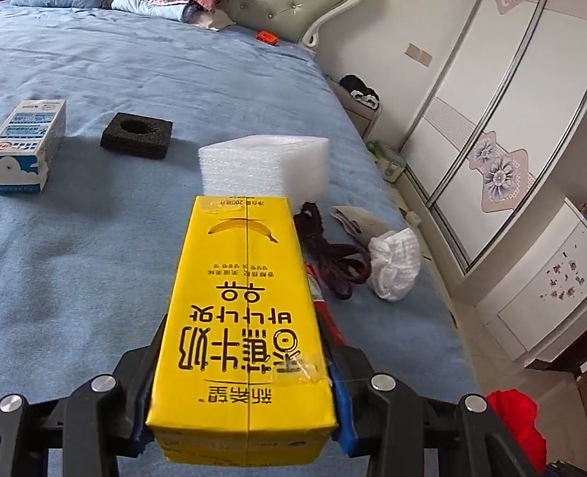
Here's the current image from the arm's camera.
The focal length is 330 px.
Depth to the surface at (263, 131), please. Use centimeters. 47.1 centimeters
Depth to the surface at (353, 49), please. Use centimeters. 186.4 centimeters
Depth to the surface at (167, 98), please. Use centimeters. 43.2 centimeters
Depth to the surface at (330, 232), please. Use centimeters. 33.3 centimeters
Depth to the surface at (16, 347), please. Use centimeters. 11.5 centimeters
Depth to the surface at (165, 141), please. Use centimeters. 29.0 centimeters
